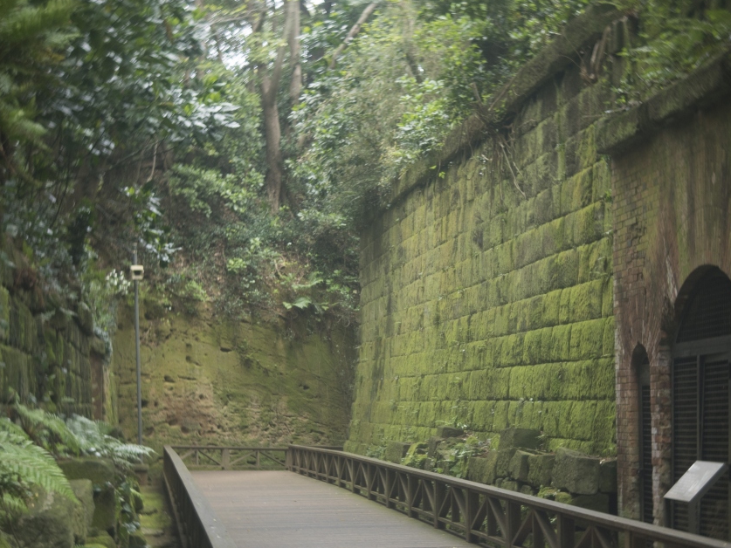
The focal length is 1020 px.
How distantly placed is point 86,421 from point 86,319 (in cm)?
291

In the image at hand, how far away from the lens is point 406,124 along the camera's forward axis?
56.1ft

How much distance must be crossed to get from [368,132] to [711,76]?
12423mm

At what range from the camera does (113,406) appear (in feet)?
61.6

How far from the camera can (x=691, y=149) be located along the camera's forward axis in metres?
7.39

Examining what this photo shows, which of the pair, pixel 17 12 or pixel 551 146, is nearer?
pixel 17 12

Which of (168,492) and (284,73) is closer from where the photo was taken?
(168,492)

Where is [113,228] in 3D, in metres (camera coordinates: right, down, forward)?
(-3.13, -0.57, 12.81)

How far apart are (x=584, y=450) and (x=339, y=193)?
37.0 feet

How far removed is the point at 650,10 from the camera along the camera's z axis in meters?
8.56

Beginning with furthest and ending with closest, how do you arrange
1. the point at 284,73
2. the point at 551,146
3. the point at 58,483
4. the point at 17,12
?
the point at 284,73 > the point at 551,146 > the point at 17,12 > the point at 58,483

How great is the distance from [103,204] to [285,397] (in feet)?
39.3

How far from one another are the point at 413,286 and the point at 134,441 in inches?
277

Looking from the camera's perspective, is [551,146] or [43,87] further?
[551,146]

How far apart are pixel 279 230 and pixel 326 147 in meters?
4.36

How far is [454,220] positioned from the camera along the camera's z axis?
50.5ft

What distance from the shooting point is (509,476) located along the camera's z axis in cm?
1049

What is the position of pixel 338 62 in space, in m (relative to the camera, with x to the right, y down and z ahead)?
(-0.63, -4.98, 24.21)

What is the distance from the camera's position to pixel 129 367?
21.1 meters

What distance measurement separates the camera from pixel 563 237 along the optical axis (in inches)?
437

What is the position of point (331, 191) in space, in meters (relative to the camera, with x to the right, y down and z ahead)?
(-0.69, -1.68, 20.93)

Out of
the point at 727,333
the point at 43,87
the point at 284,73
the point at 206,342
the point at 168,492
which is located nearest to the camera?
the point at 43,87

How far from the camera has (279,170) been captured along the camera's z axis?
82.8 ft
